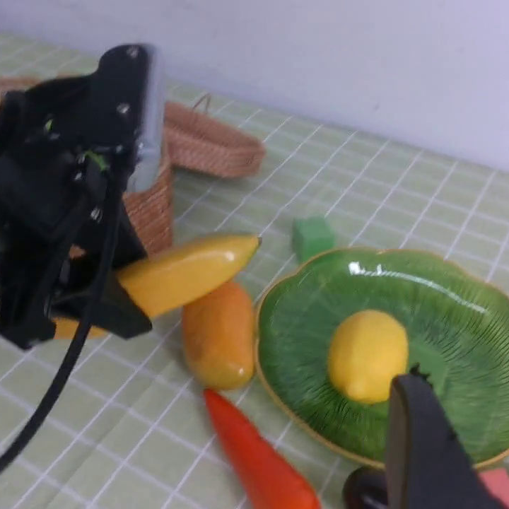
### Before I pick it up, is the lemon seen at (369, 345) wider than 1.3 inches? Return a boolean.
True

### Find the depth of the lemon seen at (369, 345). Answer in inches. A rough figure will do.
The depth is 21 inches.

